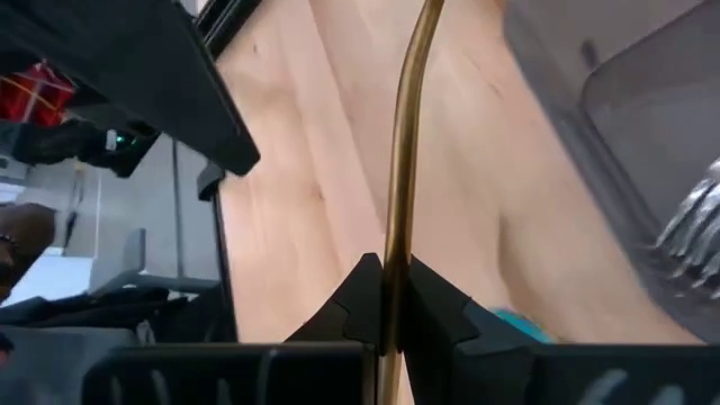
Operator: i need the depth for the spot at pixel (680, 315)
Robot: Around 15.1 cm.
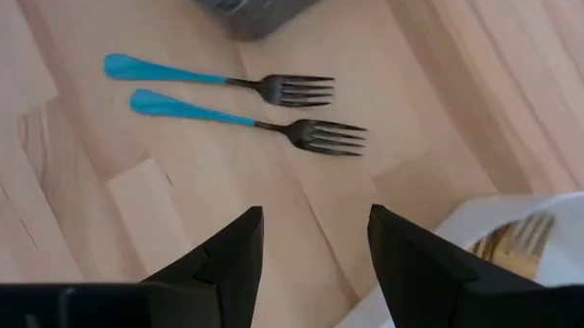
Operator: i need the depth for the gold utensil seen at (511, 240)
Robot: Around 19.3 cm.
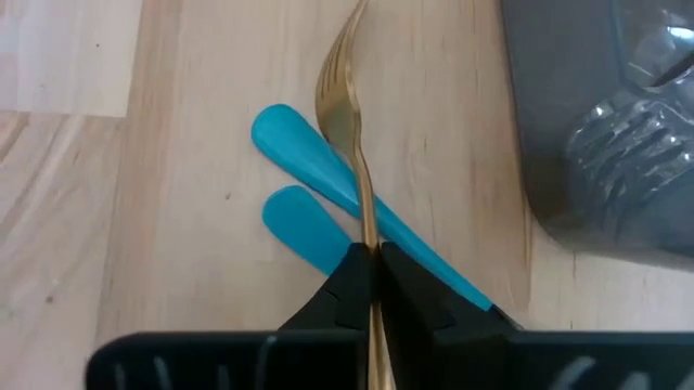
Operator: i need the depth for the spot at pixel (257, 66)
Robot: Around 12.4 cm.
